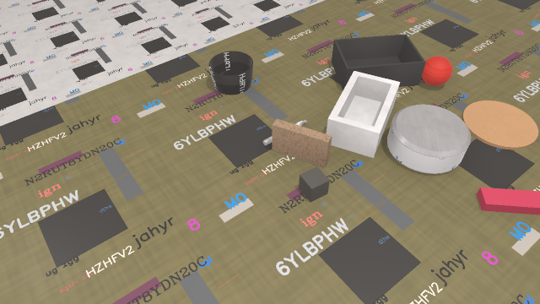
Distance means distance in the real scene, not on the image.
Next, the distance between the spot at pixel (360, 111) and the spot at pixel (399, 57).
approx. 15.1 centimeters
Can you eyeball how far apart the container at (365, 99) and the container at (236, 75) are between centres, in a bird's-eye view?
approx. 18.6 centimeters
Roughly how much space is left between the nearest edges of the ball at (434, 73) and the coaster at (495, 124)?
approx. 4.4 centimeters
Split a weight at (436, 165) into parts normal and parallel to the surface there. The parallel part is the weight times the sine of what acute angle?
approx. 90°
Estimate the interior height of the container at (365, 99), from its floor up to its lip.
approx. 3.0 centimeters
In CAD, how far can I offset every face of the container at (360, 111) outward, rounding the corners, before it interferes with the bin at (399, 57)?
approx. 0.8 centimeters
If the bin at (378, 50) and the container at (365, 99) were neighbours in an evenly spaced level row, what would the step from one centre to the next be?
approx. 11.3 centimeters
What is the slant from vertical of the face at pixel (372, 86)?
approx. 0°
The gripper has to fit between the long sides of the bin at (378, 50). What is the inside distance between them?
approx. 6.6 centimeters
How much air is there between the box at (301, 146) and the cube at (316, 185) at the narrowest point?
approx. 2.0 centimeters
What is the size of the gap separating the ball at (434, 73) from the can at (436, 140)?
approx. 7.2 centimeters
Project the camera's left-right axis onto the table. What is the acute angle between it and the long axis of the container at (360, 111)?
approx. 65°
